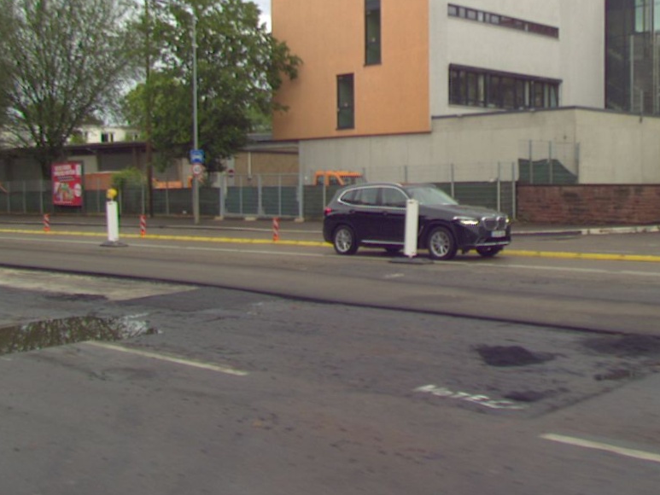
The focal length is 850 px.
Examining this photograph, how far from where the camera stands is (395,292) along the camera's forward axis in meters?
13.1

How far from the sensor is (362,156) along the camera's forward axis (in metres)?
43.9

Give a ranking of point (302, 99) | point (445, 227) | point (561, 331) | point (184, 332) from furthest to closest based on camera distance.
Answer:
point (302, 99)
point (445, 227)
point (184, 332)
point (561, 331)

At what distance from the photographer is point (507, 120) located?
36.9 m

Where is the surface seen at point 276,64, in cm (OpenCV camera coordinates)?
(-294, -991, 4749)

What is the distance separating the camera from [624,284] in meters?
12.7

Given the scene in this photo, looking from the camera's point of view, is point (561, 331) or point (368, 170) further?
point (368, 170)

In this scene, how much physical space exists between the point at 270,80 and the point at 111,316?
36920mm

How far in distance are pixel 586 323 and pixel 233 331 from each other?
4.15m

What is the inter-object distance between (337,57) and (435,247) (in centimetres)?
2839

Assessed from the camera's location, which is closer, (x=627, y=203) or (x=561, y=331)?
(x=561, y=331)

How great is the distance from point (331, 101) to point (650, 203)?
832 inches

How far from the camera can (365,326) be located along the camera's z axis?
33.9 feet

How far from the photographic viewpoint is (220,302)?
1303 cm

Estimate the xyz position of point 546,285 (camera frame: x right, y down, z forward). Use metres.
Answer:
(3.41, 0.59, 13.22)

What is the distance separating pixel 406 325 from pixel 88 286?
26.3 feet

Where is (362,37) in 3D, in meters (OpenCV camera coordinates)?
(1.68, -10.52, 43.28)

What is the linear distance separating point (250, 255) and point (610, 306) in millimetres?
12071

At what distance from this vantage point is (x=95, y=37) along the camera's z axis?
61.2 m

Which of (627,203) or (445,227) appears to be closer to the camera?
(445,227)

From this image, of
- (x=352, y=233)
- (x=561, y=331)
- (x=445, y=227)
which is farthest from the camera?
(x=352, y=233)

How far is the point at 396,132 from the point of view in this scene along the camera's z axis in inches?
1644

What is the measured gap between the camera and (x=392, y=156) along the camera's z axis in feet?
139
